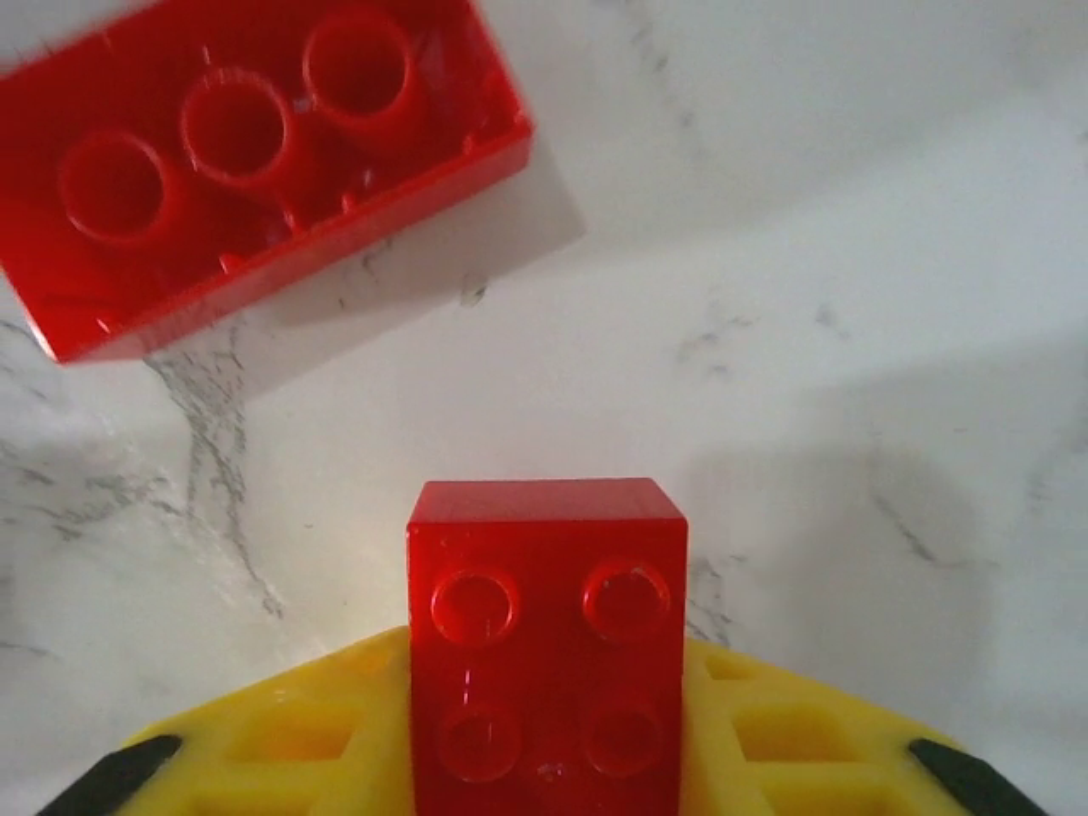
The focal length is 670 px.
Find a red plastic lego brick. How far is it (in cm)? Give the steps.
Location: (546, 585)
Edges: (412, 647), (682, 647)
Apparent span = 682 - 412 = 270 px
True span ~ 2.9 cm
Distance = focal length * true span / apparent span = 670 * 2.9 / 270 = 7.2 cm
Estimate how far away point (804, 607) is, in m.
0.113
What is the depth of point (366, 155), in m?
0.085
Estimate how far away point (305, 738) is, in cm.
6.8
